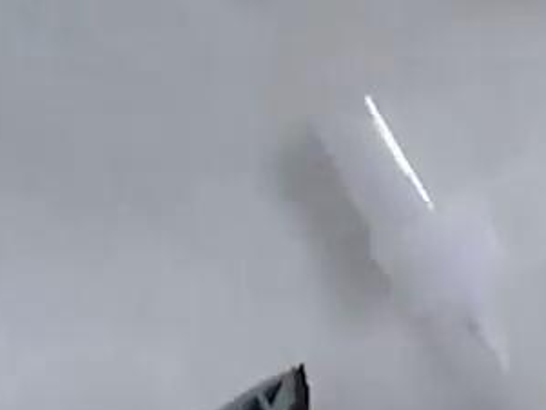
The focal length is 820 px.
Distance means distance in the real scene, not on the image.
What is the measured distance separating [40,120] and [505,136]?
0.314 ft

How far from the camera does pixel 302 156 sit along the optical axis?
174mm

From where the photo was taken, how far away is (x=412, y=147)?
169mm

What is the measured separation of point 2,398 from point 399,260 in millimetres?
91

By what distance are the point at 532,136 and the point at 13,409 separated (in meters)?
0.12

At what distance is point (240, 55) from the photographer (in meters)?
0.17

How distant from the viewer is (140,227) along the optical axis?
0.587ft

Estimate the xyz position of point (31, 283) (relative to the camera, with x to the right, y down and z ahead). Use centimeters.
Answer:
(-5.1, 1.7, 18.1)

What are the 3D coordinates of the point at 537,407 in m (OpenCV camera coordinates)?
(0.059, 0.045, 0.174)

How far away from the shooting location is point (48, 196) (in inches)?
7.04

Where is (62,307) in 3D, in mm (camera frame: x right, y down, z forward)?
(-45, 22, 181)

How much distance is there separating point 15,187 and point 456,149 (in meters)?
0.09

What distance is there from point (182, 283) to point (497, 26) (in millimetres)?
85

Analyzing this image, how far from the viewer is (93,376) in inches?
7.12

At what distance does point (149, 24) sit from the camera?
0.567ft

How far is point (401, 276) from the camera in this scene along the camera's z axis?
0.566 feet

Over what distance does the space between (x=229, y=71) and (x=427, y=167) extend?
0.149 ft

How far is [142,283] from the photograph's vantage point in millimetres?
179
